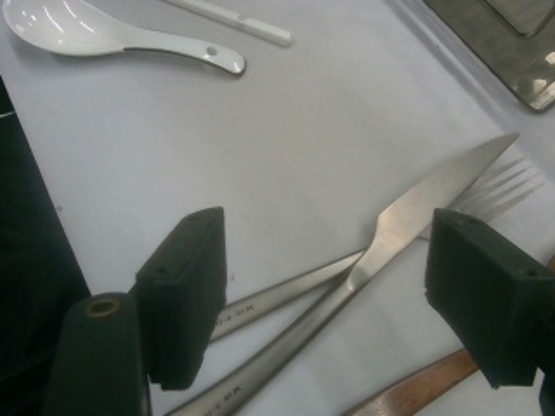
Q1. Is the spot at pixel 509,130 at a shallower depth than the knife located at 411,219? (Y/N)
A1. N

